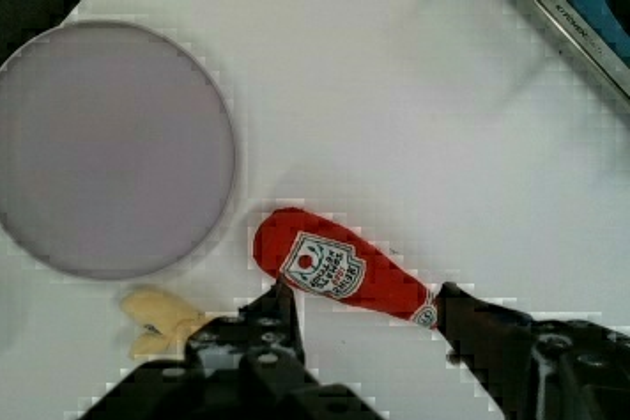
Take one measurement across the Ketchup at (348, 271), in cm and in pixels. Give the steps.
True size ≈ 6.2 cm
Endpoints: (337, 301), (362, 238)
Apparent size = √((362 − 337)² + (301 − 238)²) = 68 px
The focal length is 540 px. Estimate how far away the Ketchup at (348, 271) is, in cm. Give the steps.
Depth = focal length × true size ÷ apparent size = 540 × 6.2 ÷ 68 = 49.2 cm
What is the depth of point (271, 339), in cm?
12.3
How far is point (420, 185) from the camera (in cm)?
54.8
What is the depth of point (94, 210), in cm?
53.2
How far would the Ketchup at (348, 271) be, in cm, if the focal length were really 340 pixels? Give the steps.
Depth = focal length × true size ÷ apparent size = 340 × 6.2 ÷ 68 = 31.0 cm
